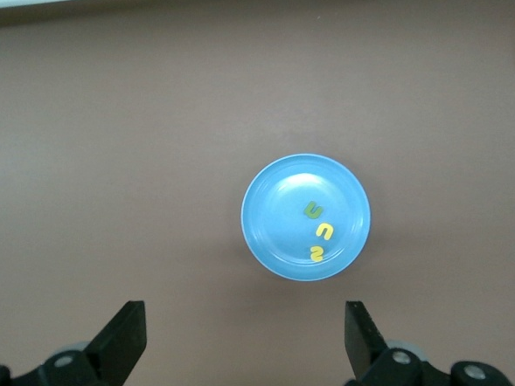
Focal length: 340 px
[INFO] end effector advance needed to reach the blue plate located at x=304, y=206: 14.9 inches.
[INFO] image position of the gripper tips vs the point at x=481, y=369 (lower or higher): Higher.
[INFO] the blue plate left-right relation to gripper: Right.
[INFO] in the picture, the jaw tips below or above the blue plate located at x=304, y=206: Below.
